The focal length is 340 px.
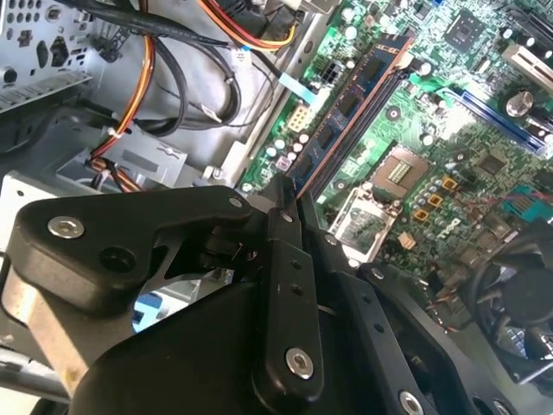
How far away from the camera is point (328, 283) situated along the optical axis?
0.099 m

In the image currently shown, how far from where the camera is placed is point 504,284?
27.2cm

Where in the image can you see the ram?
(356,98)

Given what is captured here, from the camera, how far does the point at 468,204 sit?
0.319 meters

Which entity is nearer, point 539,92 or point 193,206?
point 193,206

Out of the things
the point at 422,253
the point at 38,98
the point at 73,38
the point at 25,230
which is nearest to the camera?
the point at 25,230

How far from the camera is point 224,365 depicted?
0.063 metres

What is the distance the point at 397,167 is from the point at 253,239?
0.228 metres

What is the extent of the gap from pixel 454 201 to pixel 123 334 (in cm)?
32.1

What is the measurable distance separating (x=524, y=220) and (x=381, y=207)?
11.9 centimetres

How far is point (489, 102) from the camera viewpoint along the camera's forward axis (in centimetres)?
27.1

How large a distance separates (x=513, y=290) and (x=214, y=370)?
0.930 ft

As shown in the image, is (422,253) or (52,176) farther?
(422,253)

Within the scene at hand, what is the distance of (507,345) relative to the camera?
0.249 m

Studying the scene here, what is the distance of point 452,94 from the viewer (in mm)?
253

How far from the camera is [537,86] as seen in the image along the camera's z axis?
10.38 inches

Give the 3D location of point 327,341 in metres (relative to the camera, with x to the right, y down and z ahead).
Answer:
(0.012, 0.031, 0.078)

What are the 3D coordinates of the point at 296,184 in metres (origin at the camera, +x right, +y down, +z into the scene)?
(0.010, -0.010, 0.158)
